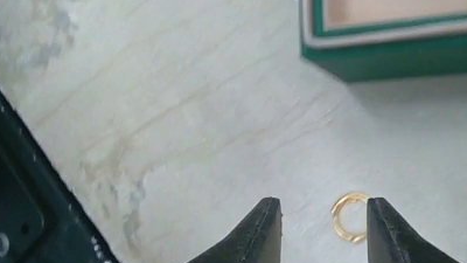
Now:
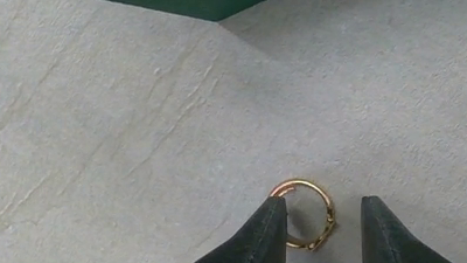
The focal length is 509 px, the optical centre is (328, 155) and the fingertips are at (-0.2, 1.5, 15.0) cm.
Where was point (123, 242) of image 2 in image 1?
[233, 199]
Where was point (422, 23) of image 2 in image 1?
out of view
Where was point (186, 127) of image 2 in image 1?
[301, 141]
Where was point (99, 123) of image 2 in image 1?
[248, 120]
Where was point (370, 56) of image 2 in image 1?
[431, 134]
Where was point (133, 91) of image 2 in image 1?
[277, 108]
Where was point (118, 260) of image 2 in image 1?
[226, 209]
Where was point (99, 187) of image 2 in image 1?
[233, 159]
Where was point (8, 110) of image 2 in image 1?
[195, 93]
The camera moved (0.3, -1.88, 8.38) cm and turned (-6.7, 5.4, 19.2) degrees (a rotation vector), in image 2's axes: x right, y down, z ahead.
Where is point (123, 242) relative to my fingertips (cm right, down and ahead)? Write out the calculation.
Match in image 1: (233, 199)
Lens distortion: small
Corrected for the turn = (233, 199) rotated by (6.7, -5.4, -19.2) degrees = (194, 178)
Disparity in x = 194 - 123 = 71 px
Pixels from centre = 194 - 328 = -134 px
Depth = (focal length * move right - pixels from centre * move ahead) / disparity = (509 * 0.3 - (-134) * 8.38) / 71 = (152.7 - (-1122.92)) / 71 = 1275.62 / 71 = 18.0 cm
Right of the camera = (x - centre x) * depth / focal length = (123 - 328) * 18.0 / 509 = -7.2 cm
Down from the camera = (y - centre y) * depth / focal length = (242 - 155) * 18.0 / 509 = 3.1 cm
From the fingertips = (right, down, depth) - fingertips = (-7.2, 3.1, 18.0) - (-0.2, 1.5, 15.0) = (-7.0, 1.6, 3.0) cm
Between the fingers? no
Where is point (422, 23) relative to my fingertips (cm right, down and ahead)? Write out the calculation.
Match in image 1: out of view, so can't triangulate
Depth: about 14.1 cm
Right of the camera = (x - centre x) * depth / focal length = (422 - 328) * 14.1 / 509 = 2.6 cm
Down from the camera = (y - centre y) * depth / focal length = (23 - 155) * 14.1 / 509 = -3.7 cm
From the fingertips = (right, down, depth) - fingertips = (2.6, -3.7, 14.1) - (-0.2, 1.5, 15.0) = (2.8, -5.2, -0.9) cm
Between the fingers? no
